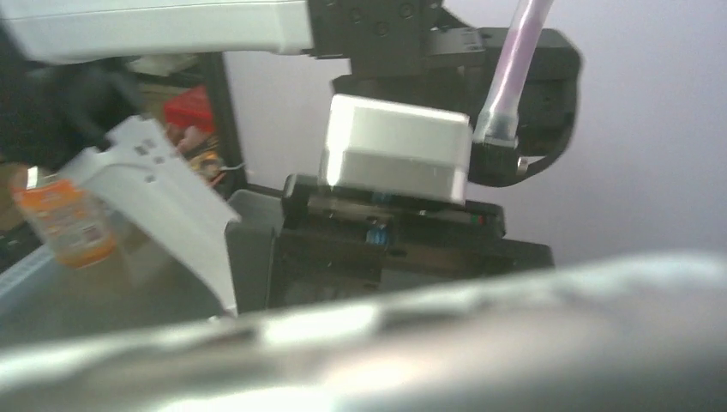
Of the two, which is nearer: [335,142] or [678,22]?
[335,142]

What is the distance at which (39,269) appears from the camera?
56.4 cm

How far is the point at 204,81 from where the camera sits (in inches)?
24.51

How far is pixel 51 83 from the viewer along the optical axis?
0.771 feet

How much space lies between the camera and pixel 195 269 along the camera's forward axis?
1.082 feet

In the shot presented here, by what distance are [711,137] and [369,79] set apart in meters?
0.49

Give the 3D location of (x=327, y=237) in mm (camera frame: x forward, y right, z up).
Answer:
(163, -14, -13)

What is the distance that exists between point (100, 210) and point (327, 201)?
0.54m

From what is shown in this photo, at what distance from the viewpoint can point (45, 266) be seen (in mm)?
568

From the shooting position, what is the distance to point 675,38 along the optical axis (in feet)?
1.32

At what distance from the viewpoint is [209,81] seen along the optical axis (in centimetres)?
62.0

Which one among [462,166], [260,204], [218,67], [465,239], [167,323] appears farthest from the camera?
[260,204]

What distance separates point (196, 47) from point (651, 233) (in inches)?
24.81

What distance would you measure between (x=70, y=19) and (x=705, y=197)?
2.252 feet

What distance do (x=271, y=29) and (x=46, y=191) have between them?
0.47 metres

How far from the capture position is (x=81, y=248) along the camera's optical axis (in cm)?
54.1

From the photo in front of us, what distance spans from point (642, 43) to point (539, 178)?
7.96 inches

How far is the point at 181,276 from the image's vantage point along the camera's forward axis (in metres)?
0.56

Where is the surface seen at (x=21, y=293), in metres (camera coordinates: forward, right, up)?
(0.530, -0.488, -0.124)

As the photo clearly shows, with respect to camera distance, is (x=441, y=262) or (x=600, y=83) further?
(x=600, y=83)

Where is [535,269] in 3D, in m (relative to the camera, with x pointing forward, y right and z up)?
(0.152, 0.072, -0.026)

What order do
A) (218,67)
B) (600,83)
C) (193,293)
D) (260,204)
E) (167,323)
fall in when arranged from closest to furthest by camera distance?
(600,83) < (167,323) < (193,293) < (218,67) < (260,204)

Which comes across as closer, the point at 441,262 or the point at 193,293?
the point at 441,262
